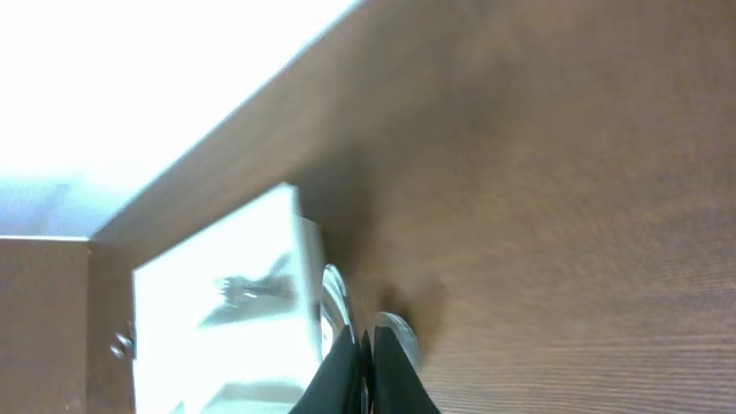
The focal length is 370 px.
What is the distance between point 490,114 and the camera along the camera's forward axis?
0.28 m

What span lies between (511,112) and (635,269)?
127mm

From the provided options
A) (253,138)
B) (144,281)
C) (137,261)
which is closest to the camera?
(253,138)

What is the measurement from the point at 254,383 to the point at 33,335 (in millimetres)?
825

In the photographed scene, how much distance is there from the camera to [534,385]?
24.1cm

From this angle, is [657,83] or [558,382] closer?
[657,83]

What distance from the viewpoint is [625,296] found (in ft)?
0.70

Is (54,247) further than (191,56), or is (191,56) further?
(54,247)

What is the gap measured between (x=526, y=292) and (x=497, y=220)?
5.3cm

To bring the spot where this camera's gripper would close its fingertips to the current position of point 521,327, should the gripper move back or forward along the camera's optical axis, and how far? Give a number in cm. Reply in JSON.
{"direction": "forward", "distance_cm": 15.4}

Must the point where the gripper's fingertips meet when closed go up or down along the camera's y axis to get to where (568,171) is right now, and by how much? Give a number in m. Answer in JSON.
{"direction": "up", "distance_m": 0.056}

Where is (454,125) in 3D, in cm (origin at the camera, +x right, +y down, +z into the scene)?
(7.1, -6.3, 29.5)

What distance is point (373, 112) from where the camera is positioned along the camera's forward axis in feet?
1.17

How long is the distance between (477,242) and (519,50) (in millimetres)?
141

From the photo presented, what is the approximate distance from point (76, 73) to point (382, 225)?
15.46 inches

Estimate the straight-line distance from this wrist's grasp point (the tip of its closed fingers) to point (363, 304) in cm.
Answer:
25.3

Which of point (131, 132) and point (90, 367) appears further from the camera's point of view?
point (90, 367)

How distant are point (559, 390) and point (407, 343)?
4.52 inches

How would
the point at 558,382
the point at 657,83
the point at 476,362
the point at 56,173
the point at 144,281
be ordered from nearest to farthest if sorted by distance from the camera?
1. the point at 657,83
2. the point at 558,382
3. the point at 476,362
4. the point at 144,281
5. the point at 56,173

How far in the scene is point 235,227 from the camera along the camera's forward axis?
1.361ft

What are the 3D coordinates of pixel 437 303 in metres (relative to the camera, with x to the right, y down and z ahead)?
(0.057, 0.076, 0.292)

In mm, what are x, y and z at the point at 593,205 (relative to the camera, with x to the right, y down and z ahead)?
(140, 0, 227)

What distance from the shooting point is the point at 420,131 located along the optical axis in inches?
12.49

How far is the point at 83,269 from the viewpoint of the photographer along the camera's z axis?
101.0cm

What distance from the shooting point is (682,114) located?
0.663 feet

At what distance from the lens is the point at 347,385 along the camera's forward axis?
0.209 ft

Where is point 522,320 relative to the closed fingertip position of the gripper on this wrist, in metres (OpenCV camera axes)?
(0.106, 0.042, 0.154)
